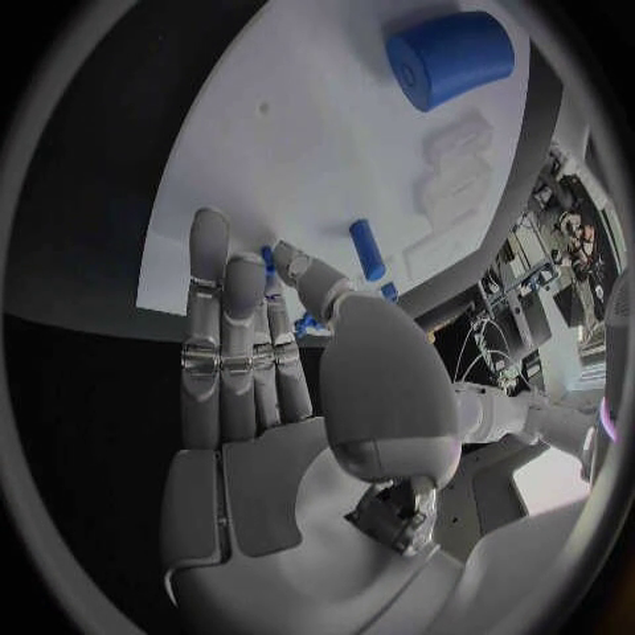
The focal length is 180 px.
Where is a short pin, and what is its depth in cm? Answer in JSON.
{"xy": [369, 250], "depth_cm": 12.2}
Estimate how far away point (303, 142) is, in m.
0.09
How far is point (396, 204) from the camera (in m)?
0.14
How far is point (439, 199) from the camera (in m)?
0.14
